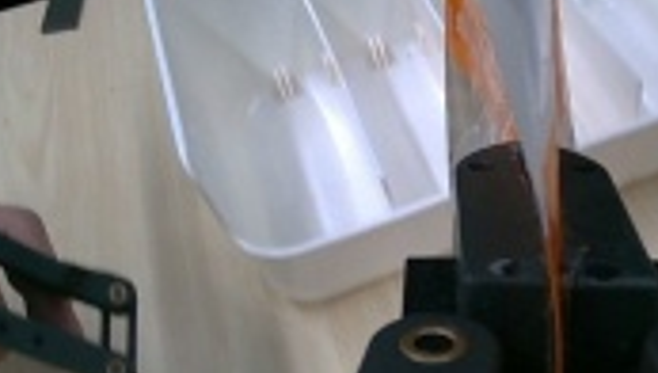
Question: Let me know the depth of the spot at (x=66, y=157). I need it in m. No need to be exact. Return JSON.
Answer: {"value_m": 0.44}

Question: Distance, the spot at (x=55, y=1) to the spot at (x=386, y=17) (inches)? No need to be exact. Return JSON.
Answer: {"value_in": 9}

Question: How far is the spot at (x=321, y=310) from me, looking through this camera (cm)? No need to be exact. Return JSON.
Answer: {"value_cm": 35}

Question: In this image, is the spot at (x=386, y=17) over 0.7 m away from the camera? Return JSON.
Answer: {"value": false}

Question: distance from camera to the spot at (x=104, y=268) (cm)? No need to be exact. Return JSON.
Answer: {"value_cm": 39}

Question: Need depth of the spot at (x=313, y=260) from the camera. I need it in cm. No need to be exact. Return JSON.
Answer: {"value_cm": 32}

